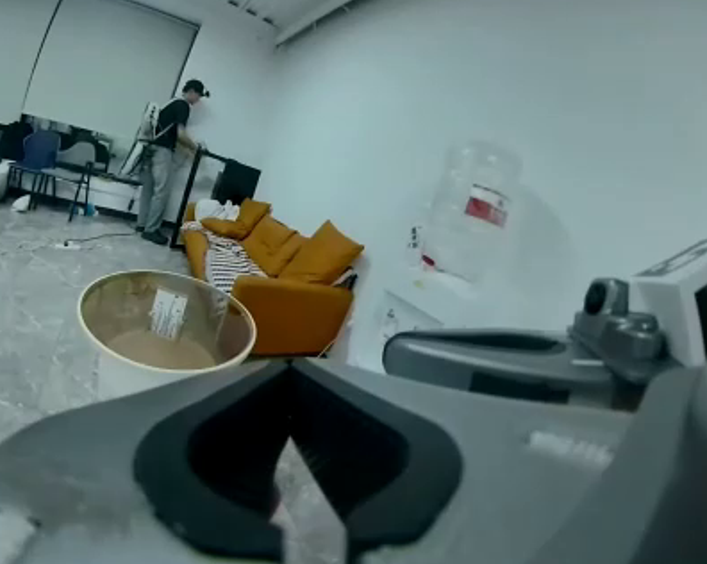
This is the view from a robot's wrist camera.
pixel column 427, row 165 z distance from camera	1.19 metres
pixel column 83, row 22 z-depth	1.03 metres
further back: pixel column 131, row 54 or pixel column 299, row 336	pixel column 131, row 54
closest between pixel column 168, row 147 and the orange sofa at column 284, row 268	the orange sofa at column 284, row 268
